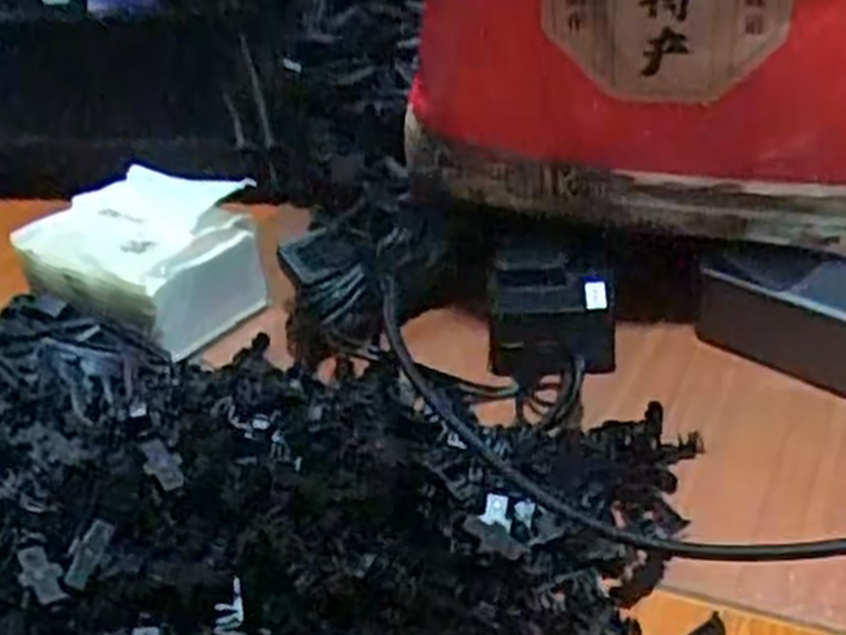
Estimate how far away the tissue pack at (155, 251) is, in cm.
64.6
